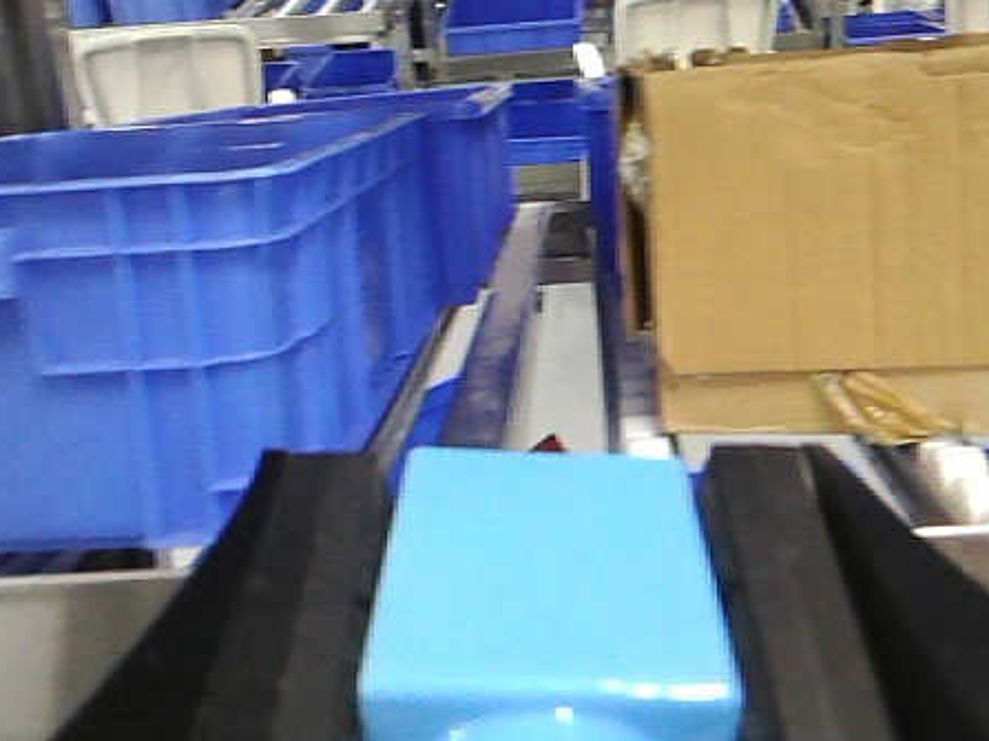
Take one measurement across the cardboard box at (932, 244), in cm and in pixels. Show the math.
True size ≈ 18.6 cm
Endpoints: (932, 43), (932, 432)
Size in the image = 432 - 43 = 389 px
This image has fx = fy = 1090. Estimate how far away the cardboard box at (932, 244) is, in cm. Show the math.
Depth = focal length * true size / size in the image = 1090 * 18.6 / 389 = 52.1 cm
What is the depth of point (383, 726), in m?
0.081
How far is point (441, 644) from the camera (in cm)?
8.3
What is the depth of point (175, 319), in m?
0.425
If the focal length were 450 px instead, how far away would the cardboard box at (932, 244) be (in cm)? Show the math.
Depth = focal length * true size / size in the image = 450 * 18.6 / 389 = 21.5 cm
